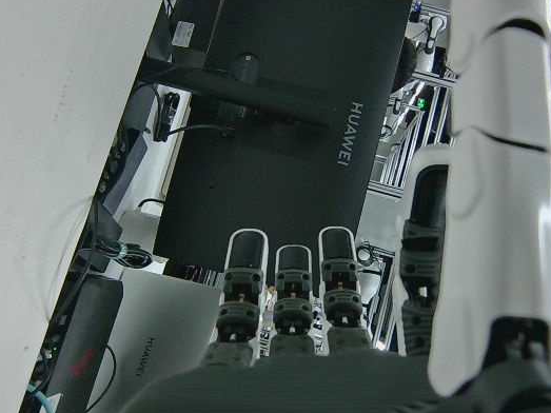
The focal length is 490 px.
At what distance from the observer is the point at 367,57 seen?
805 millimetres

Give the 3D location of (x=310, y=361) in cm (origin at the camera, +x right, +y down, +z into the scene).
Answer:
(0.7, 3.2, 9.9)

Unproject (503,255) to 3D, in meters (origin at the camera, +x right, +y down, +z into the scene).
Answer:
(0.039, 0.008, 0.082)

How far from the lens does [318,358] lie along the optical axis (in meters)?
0.101

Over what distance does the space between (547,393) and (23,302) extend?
0.550 meters

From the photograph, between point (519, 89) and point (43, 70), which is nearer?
point (519, 89)

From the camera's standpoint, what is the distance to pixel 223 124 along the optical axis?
0.809 m

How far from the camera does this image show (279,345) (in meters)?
0.188

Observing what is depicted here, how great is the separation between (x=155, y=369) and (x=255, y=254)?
0.771 m

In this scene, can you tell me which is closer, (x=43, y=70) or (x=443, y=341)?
(x=443, y=341)

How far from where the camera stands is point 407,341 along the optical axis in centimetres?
17.9

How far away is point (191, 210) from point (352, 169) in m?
0.268

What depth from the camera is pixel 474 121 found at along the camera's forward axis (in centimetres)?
9.4

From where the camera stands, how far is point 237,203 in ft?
2.581

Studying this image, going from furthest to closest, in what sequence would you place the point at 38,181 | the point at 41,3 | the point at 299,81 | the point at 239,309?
the point at 299,81 > the point at 38,181 > the point at 41,3 > the point at 239,309

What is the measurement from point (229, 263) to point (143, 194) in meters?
0.821

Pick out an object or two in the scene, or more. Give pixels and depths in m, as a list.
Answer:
- dark monitor (273, 130): 0.797 m

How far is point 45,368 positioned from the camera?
67.1cm
